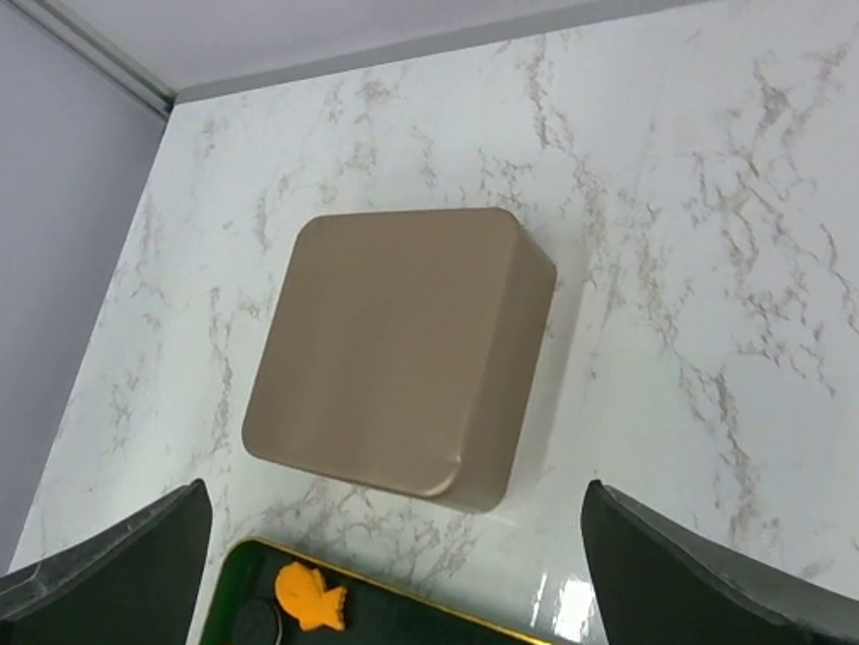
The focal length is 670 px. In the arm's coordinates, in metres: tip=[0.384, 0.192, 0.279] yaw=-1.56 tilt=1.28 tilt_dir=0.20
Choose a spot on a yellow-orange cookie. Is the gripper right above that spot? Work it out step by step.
Yellow-orange cookie: pixel (305, 596)
Going straight down, the gripper lands at: (659, 591)
Offset right in the image ≈ -0.234 m
Offset up in the image ≈ 0.009 m
Image right, in the arm's axes = (cos(yaw), sin(yaw)) = (cos(-1.56), sin(-1.56)) = (0.011, -1.000)
Image up, in the arm's axes = (-sin(yaw), cos(yaw)) = (1.000, 0.011)
Move = offset right × image right + offset up × image up = -0.234 × (0.011, -1.000) + 0.009 × (1.000, 0.011) = (0.006, 0.234) m
Goal = tip + move = (0.384, 0.192) + (0.006, 0.234) = (0.390, 0.426) m
Distance to move = √(0.006² + 0.234²) = 0.234 m
Lined up (within 0.02 m)? 0.234 ≥ 0.02, so no
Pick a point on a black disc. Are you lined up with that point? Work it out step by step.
Black disc: pixel (255, 633)
Going straight down, the gripper lands at: (659, 591)
Offset right in the image ≈ -0.283 m
Offset up in the image ≈ -0.015 m
Image right, in the arm's axes = (cos(yaw), sin(yaw)) = (cos(-1.56), sin(-1.56)) = (0.011, -1.000)
Image up, in the arm's axes = (-sin(yaw), cos(yaw)) = (1.000, 0.011)
Move = offset right × image right + offset up × image up = -0.283 × (0.011, -1.000) + (-0.015) × (1.000, 0.011) = (-0.018, 0.283) m
Goal = tip + move = (0.384, 0.192) + (-0.018, 0.283) = (0.366, 0.475) m
Distance to move = √((-0.018)² + 0.283²) = 0.284 m
Lined up (within 0.02 m)? 0.284 ≥ 0.02, so no
